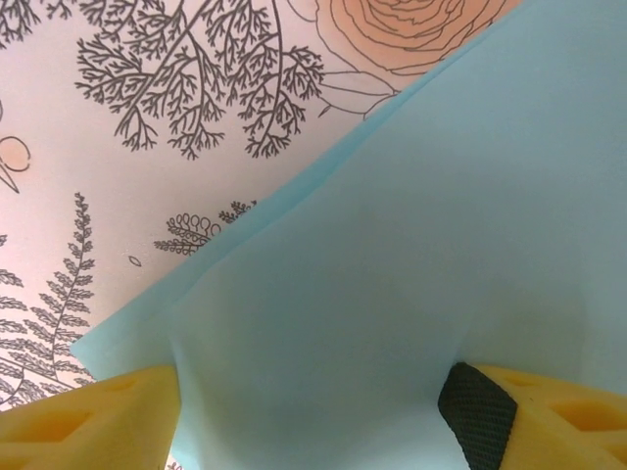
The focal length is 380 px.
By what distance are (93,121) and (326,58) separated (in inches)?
1.95

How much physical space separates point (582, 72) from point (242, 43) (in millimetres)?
65

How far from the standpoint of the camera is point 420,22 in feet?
0.234

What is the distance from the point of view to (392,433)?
0.094 metres

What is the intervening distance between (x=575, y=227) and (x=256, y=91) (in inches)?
2.82

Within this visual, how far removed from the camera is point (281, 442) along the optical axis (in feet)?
0.312

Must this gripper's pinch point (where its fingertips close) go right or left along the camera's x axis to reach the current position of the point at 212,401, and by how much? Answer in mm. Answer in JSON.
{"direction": "left", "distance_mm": 27}

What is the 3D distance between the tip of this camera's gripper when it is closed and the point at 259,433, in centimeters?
2.1

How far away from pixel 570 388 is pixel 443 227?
40 mm

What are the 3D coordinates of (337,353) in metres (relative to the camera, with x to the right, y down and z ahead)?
(0.005, 0.028, 0.089)

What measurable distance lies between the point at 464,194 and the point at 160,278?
2.72 inches

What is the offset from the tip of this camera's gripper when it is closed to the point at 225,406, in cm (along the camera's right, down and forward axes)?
(-2.3, 0.7, 0.0)

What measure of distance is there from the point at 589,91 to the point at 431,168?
1.29 inches

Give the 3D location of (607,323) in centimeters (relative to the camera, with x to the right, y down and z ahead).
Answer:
(6.5, 2.0, 8.5)

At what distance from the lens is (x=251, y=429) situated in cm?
9.4

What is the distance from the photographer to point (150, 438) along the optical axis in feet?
0.253

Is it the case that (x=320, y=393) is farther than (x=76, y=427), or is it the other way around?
(x=320, y=393)

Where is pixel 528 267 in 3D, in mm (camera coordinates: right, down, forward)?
(46, 7, 82)

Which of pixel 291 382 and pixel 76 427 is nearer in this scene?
pixel 76 427

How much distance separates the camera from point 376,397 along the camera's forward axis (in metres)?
0.091

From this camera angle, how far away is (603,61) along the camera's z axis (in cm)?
7.1

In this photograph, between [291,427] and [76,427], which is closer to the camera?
[76,427]

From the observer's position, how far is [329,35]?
0.238 ft

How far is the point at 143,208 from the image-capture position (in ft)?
0.271
